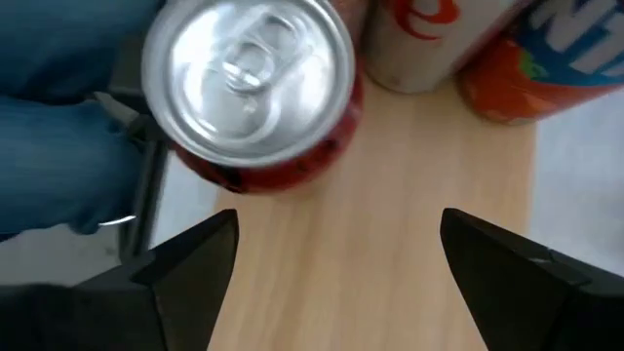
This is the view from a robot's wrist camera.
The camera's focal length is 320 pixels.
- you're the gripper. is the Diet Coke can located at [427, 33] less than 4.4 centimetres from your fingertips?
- No
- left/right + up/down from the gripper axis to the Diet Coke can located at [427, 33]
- Right 3.8 centimetres and up 6.5 centimetres
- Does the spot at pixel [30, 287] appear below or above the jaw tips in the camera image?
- Below
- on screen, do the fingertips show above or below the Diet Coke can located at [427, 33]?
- Below
